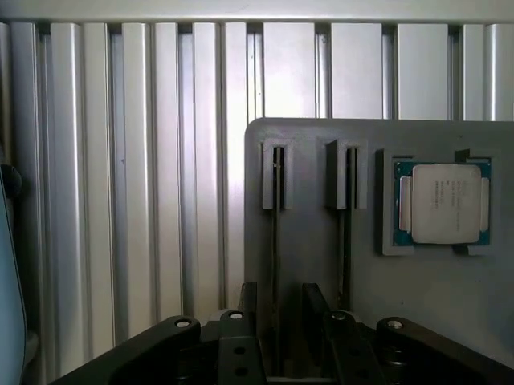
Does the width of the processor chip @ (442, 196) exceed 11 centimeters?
no
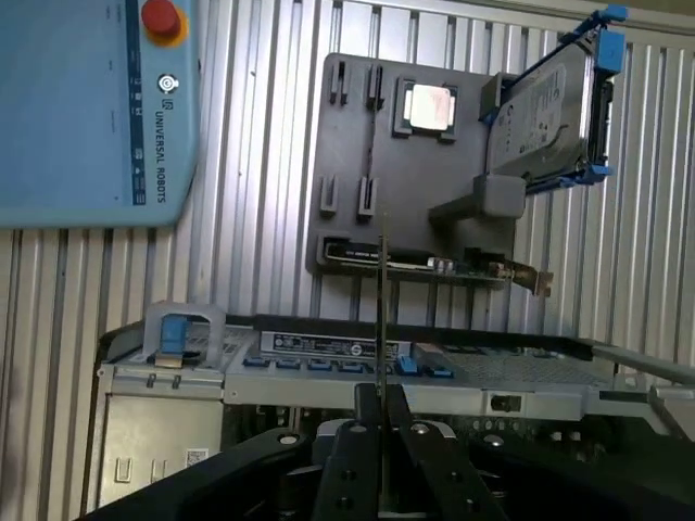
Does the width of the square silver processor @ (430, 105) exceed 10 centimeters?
no
